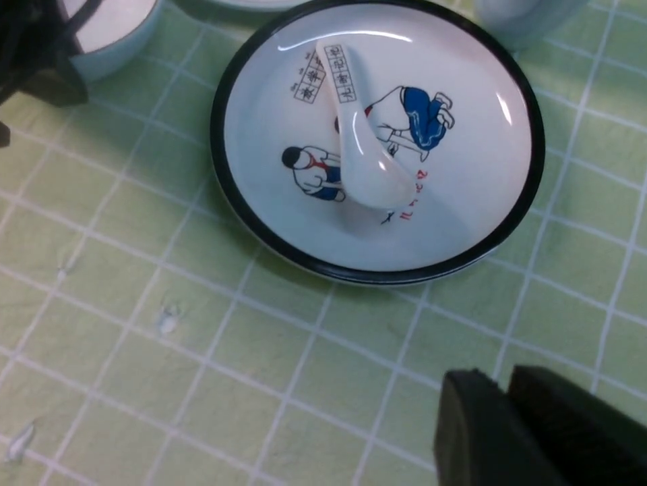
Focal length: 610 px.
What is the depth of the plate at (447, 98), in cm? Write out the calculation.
Physical size ≈ 18.8 cm
Edges: (211, 142), (544, 142)
Size in pixels = 544 - 211 = 333 px
Depth = focal length * physical size / size in pixels = 610 * 18.8 / 333 = 34.4 cm
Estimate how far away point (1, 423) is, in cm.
32.0
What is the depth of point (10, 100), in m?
0.384
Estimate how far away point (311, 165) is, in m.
0.361
